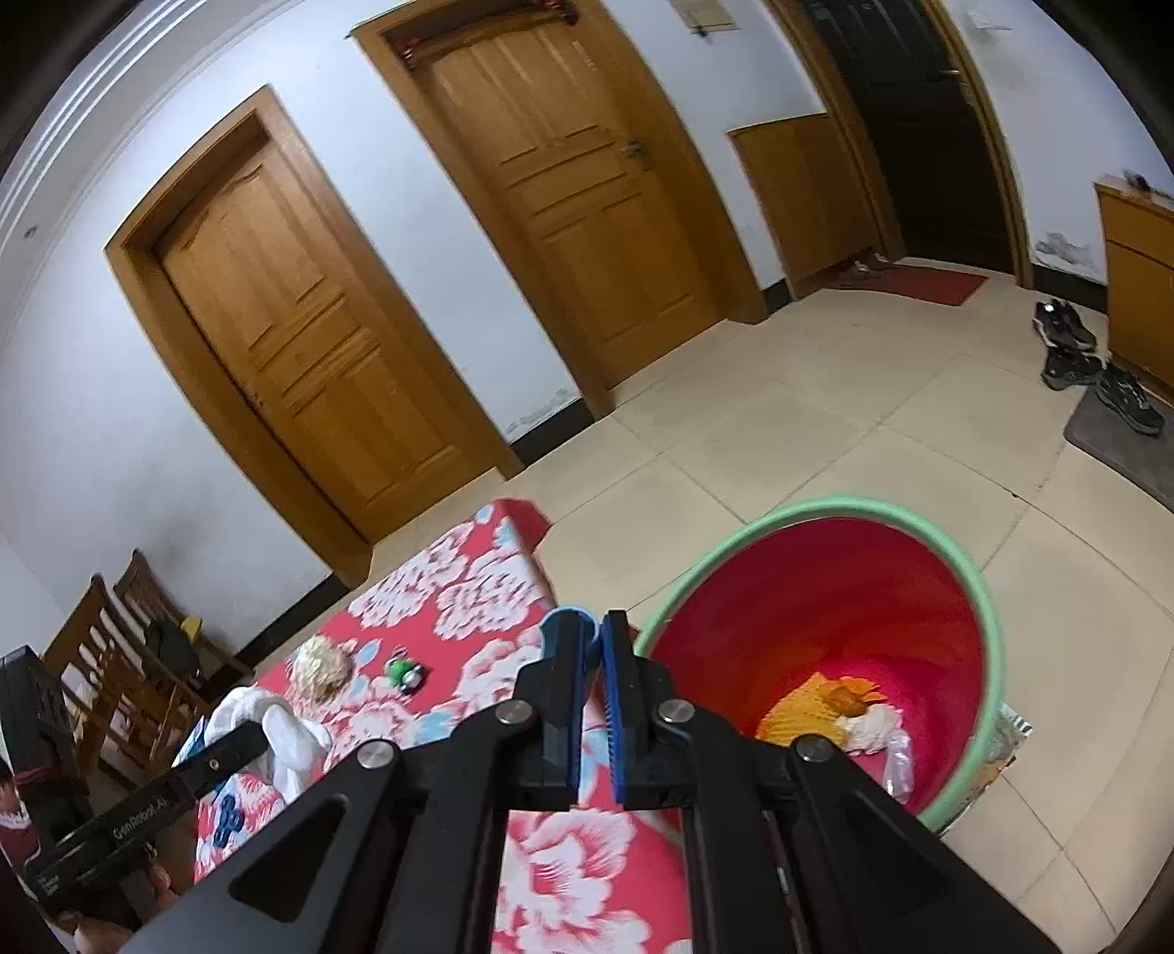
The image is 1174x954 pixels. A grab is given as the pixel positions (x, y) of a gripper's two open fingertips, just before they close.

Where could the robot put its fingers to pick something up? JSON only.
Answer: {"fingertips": [[404, 704], [414, 656]]}

